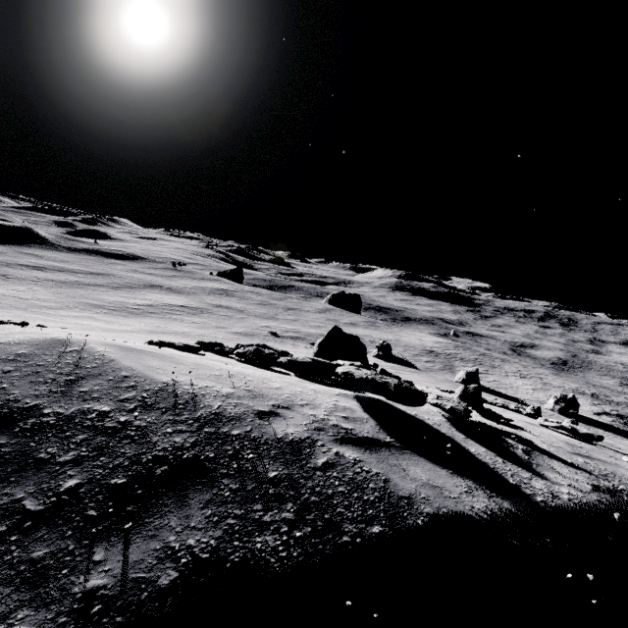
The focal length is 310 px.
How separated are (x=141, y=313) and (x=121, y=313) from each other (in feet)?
9.46

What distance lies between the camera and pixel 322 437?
155 inches

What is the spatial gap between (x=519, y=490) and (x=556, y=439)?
6.13 metres

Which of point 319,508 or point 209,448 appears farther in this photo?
point 209,448

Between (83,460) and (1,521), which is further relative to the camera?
(83,460)

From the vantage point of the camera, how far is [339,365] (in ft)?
25.3

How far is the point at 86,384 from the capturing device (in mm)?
4055

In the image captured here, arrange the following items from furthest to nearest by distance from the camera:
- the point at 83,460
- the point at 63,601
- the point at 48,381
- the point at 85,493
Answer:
1. the point at 48,381
2. the point at 83,460
3. the point at 85,493
4. the point at 63,601

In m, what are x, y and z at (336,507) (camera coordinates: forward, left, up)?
(2.95, -0.21, -1.82)

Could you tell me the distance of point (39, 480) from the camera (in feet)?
9.00

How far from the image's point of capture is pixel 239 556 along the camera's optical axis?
2.42 metres

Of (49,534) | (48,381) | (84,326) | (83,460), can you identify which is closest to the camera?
(49,534)

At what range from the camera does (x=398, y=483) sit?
3.35m

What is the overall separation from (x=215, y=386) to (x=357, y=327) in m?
64.5

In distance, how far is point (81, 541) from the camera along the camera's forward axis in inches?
92.6

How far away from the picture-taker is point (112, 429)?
3416mm

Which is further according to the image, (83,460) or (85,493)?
(83,460)

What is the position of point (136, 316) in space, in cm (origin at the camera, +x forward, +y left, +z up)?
(4081, 2302, -32)

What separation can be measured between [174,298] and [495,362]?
2373 inches

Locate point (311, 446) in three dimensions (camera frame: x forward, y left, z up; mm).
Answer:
(3645, 28, -1543)

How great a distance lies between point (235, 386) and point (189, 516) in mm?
2366

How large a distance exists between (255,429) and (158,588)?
173cm

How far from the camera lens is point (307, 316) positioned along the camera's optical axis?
7162cm
